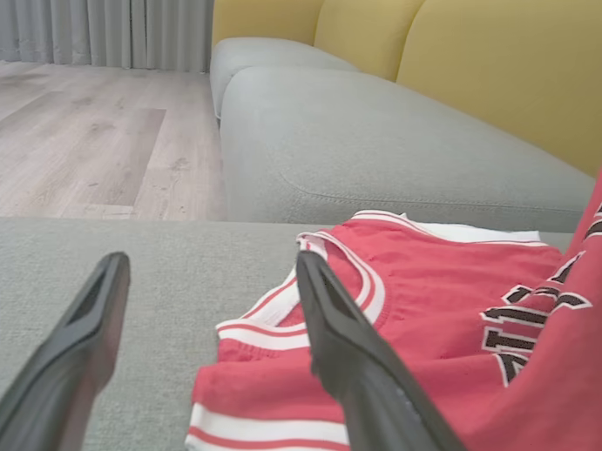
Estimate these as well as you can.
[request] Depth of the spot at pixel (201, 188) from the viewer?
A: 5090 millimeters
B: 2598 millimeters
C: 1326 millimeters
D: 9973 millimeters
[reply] C
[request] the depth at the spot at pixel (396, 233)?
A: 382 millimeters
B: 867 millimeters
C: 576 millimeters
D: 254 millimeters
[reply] A
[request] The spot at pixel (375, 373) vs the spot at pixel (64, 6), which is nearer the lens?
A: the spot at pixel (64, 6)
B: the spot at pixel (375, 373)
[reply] B
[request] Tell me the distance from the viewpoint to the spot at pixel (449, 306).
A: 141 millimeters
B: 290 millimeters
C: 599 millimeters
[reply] B
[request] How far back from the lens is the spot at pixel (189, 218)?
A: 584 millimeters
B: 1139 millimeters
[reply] B
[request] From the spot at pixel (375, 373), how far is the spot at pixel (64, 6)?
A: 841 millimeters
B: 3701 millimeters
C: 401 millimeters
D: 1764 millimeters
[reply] B
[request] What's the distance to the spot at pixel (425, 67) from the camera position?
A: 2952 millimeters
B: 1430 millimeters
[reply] B
